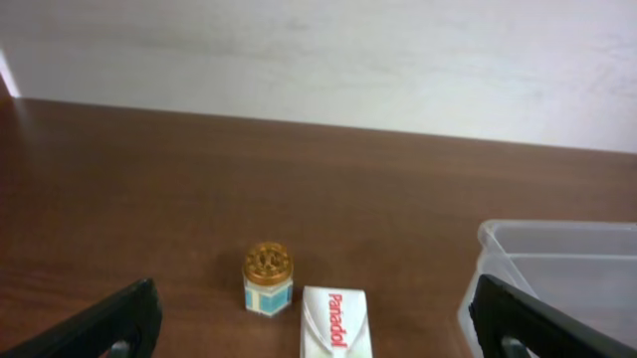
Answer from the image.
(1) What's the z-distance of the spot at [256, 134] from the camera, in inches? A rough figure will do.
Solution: around 22 in
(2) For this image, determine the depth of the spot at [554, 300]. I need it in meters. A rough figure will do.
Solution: around 0.30 m
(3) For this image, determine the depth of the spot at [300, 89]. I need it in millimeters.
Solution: around 591 mm
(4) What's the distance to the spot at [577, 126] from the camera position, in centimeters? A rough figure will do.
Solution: around 62 cm
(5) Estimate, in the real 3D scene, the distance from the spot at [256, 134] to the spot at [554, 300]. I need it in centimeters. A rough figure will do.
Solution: around 46 cm
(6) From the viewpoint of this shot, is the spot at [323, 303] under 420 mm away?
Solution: yes
